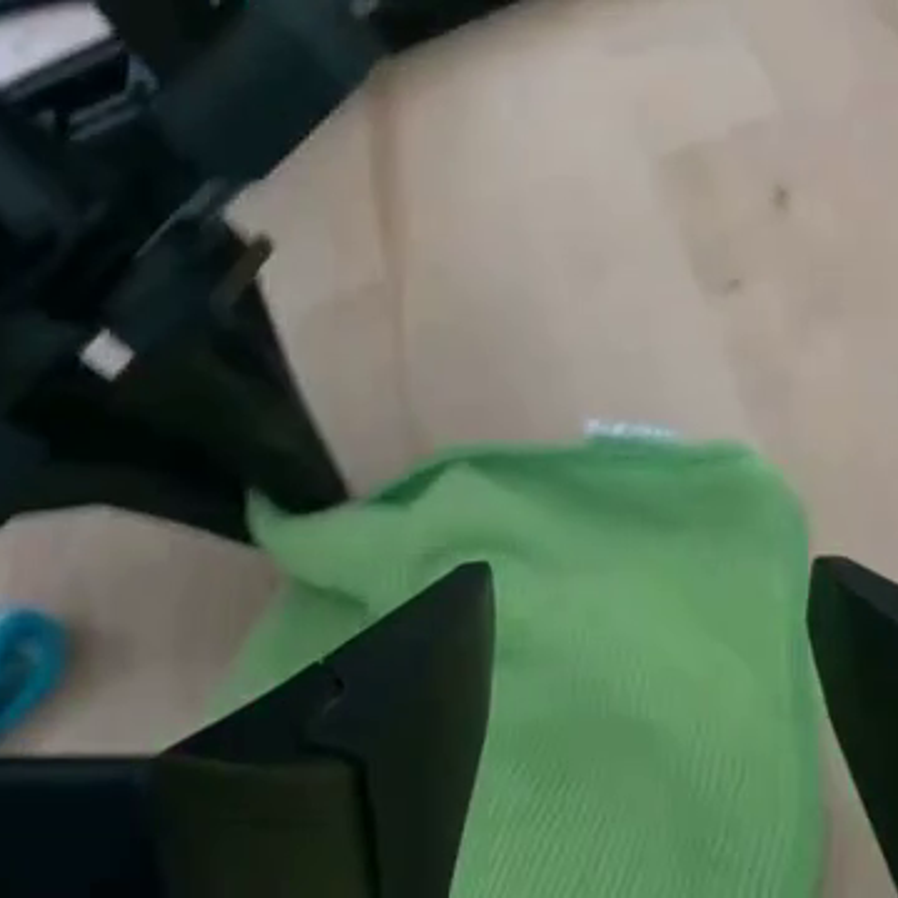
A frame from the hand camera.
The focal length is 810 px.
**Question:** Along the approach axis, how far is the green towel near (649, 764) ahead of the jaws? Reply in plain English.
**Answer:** Roughly 45 millimetres ahead of the tips.

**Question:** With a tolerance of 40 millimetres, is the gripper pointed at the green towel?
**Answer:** nope

